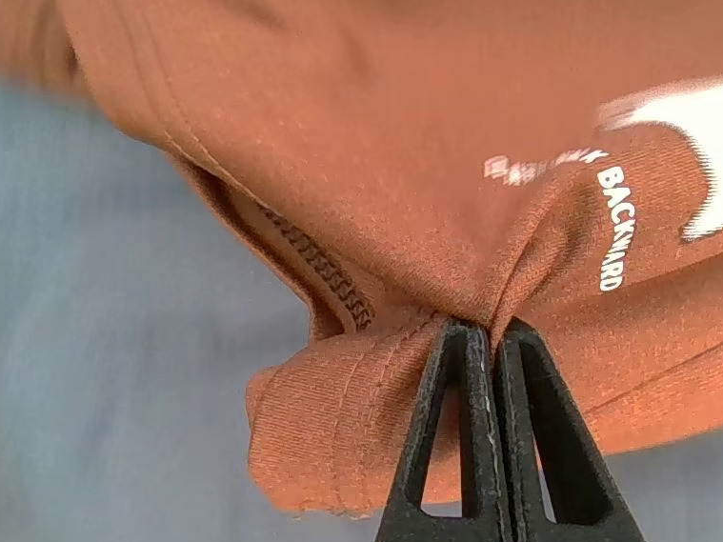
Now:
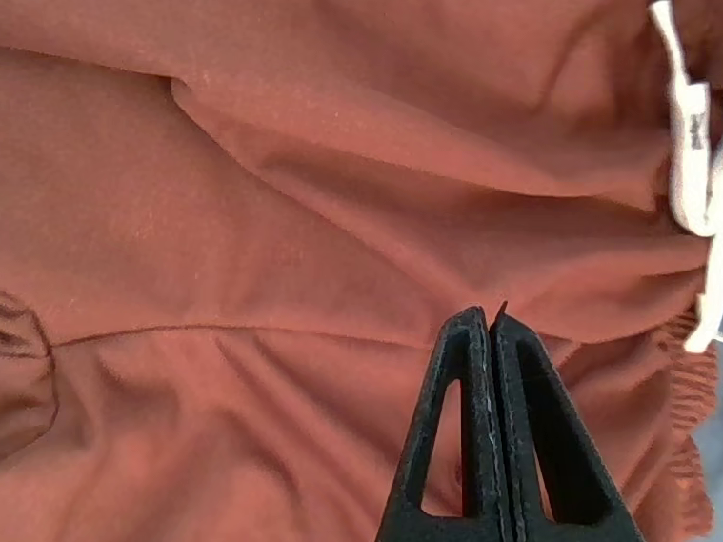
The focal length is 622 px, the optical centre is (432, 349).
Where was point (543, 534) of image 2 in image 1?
on the gripper
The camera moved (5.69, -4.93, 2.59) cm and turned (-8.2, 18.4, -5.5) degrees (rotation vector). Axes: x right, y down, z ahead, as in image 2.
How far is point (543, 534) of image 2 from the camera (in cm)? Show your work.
Match in image 1: it moves with the camera, so can't triangulate
Depth ≈ 8.1 cm
